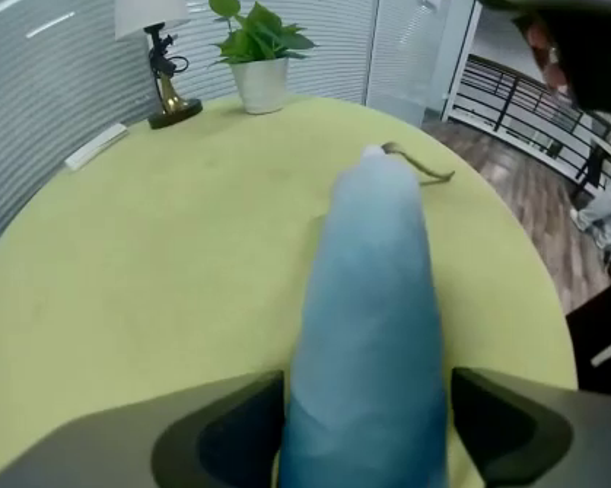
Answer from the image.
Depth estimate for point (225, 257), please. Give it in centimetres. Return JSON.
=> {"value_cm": 17.1}
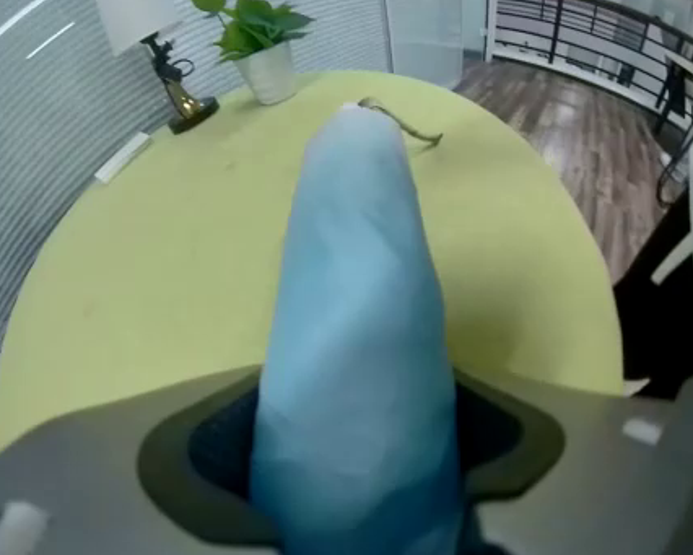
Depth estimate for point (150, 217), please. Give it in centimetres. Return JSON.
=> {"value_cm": 27.2}
